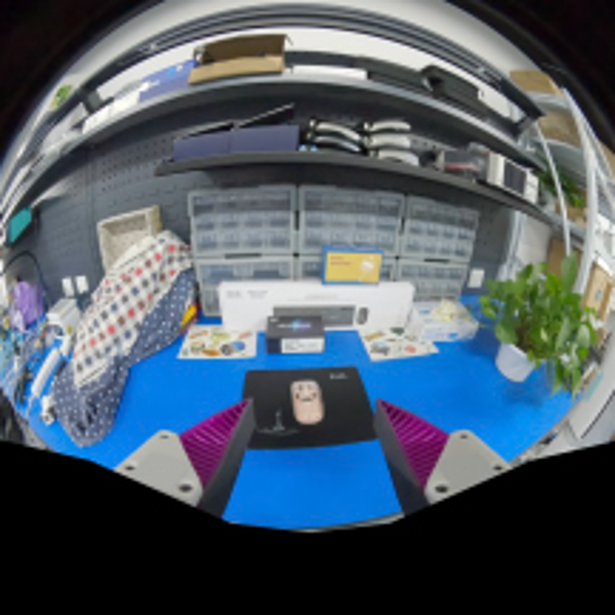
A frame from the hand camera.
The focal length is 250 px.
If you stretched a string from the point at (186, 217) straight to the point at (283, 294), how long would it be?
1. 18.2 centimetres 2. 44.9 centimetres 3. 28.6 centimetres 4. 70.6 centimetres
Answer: 2
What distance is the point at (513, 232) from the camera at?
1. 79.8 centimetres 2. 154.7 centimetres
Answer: 1
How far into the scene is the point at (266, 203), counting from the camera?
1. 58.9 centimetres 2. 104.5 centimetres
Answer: 1
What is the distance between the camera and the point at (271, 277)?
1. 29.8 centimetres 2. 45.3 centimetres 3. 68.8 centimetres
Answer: 3
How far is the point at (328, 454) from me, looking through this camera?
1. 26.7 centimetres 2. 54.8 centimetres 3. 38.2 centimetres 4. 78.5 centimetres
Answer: 3
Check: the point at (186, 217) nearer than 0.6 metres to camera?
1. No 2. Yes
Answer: 1
